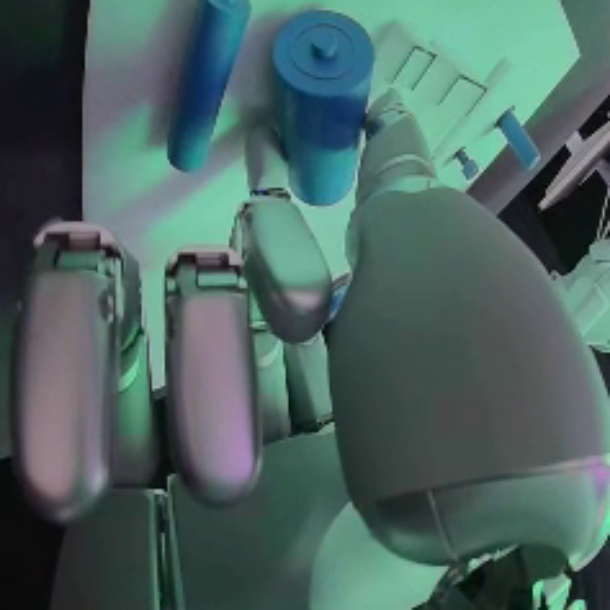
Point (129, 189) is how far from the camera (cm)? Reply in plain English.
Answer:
The depth is 12.0 cm.
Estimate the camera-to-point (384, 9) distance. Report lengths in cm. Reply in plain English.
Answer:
Roughly 10.7 cm.
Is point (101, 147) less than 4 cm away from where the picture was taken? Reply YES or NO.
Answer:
NO.
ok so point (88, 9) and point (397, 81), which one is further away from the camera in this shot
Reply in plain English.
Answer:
Point (397, 81) sits farther back.
